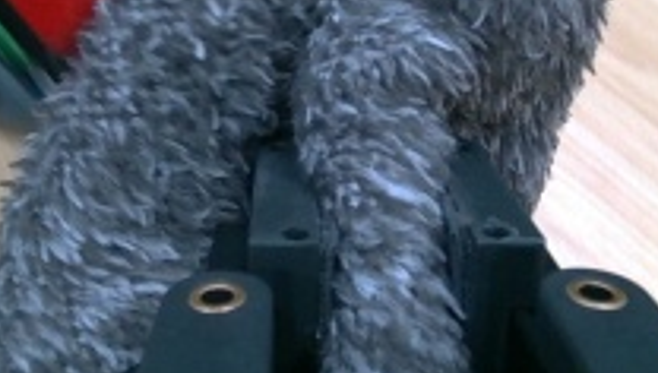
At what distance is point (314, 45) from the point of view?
8.9cm

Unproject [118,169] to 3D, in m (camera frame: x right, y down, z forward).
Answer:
(-0.027, -0.002, 0.087)

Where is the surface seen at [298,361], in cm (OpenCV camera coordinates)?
(-0.3, 1.9, 7.7)

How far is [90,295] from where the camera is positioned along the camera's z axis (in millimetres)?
85

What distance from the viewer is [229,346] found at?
63 mm

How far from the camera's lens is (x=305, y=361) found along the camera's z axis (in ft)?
0.253

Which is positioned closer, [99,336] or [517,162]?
[99,336]

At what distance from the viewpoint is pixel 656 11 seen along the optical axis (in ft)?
1.046

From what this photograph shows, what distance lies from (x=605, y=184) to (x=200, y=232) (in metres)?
0.202

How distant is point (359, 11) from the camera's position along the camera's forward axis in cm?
8.8

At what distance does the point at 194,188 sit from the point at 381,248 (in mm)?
26

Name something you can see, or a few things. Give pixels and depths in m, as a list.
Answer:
- cloth (349, 58): 0.086 m

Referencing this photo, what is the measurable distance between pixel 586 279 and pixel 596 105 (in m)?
0.226

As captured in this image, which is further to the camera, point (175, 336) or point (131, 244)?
point (131, 244)

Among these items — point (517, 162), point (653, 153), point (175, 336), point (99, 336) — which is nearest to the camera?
point (175, 336)

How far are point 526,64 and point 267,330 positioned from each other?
52 mm

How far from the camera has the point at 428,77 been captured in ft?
0.282

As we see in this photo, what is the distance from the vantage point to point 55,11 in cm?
13.0
